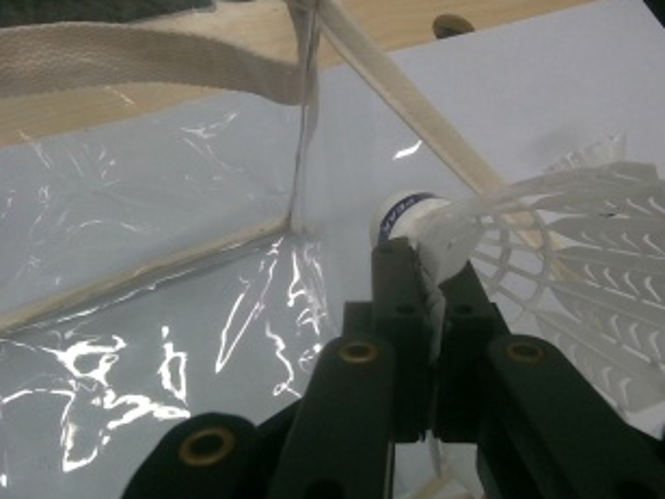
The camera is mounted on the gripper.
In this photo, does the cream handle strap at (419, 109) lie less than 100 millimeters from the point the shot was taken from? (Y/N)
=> N
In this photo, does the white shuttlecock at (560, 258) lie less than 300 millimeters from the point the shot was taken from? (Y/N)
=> Y
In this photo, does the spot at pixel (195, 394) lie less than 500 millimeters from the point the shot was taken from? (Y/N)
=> Y
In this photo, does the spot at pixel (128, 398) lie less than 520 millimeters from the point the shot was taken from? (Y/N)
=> Y
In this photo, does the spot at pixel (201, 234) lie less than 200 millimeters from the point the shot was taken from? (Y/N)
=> N
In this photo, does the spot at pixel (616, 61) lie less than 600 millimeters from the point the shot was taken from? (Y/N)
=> Y
